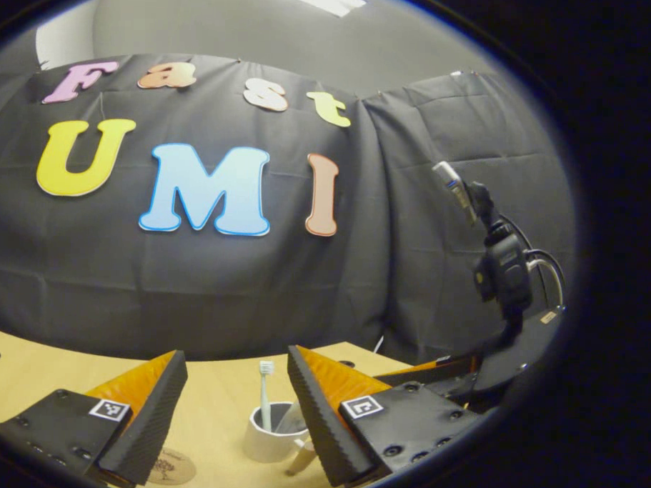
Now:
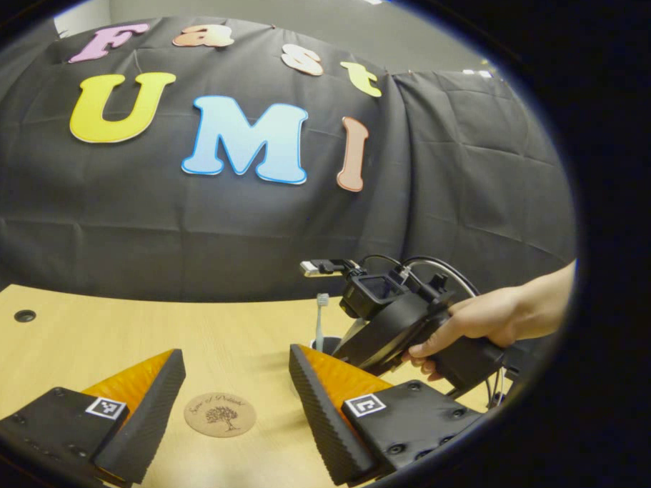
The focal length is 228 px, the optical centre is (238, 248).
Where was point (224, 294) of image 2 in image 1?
[190, 354]
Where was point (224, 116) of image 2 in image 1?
[182, 166]
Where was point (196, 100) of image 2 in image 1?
[155, 149]
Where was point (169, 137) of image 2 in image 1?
[128, 190]
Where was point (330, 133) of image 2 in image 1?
[295, 174]
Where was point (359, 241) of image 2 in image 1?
[338, 288]
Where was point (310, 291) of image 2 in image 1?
[283, 346]
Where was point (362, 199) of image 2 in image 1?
[337, 242]
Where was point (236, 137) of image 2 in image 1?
[194, 189]
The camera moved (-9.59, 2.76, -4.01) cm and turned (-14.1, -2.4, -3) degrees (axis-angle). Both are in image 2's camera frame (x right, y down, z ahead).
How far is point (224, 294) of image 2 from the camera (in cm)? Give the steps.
Match in image 1: (190, 354)
Lens distortion: too large to triangulate
Depth by eye ≈ 79.8 cm
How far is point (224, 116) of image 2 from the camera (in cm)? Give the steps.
Match in image 1: (182, 166)
Lens distortion: too large to triangulate
Depth by eye ≈ 66.4 cm
